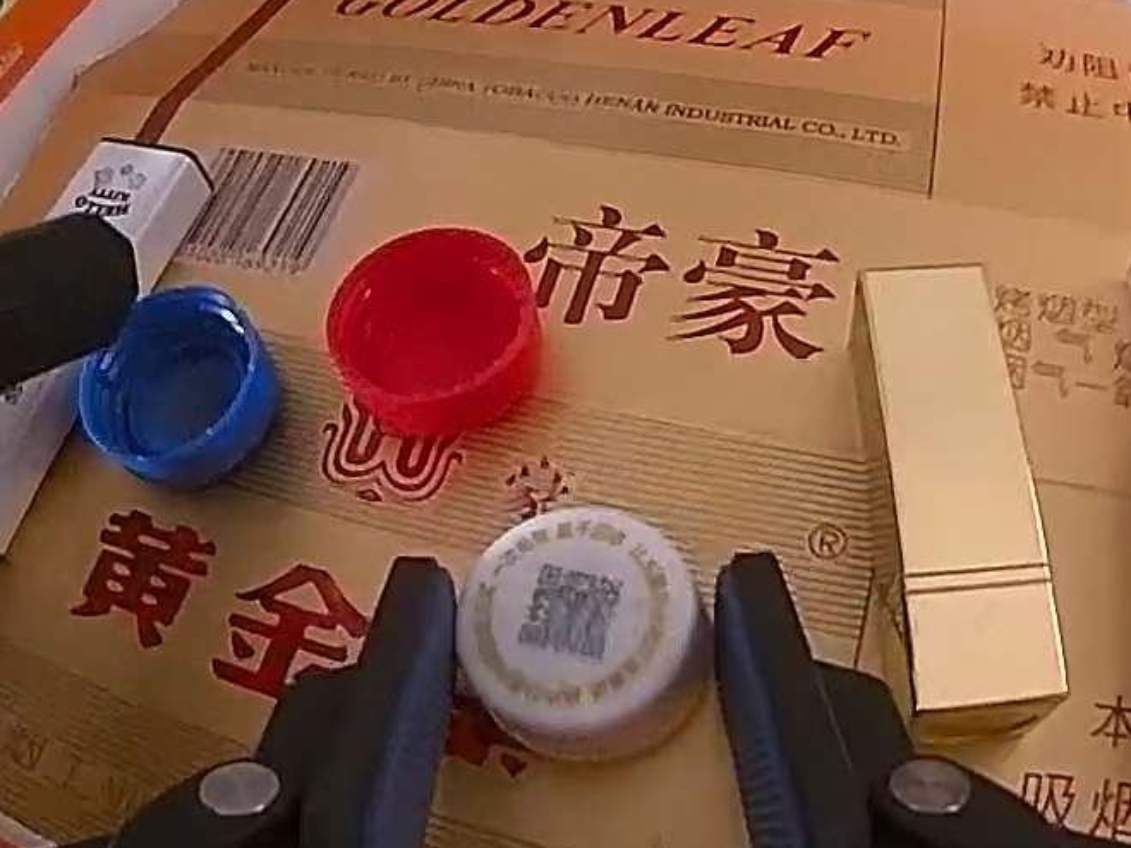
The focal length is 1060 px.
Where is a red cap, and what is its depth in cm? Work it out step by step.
Position in the image: (436, 311)
Endpoints: (334, 359), (536, 305)
Size in pixels = sqrt((536 - 334)**2 + (359 - 305)**2) = 209 px
True size ~ 3.0 cm
Depth = focal length * true size / size in pixels = 1060 * 3.0 / 209 = 15.2 cm
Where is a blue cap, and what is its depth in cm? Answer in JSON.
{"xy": [179, 397], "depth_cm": 15.4}
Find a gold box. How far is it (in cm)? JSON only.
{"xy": [961, 620], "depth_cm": 10.7}
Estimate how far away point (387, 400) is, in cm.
13.9
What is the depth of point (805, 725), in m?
0.087
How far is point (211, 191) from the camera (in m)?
0.180
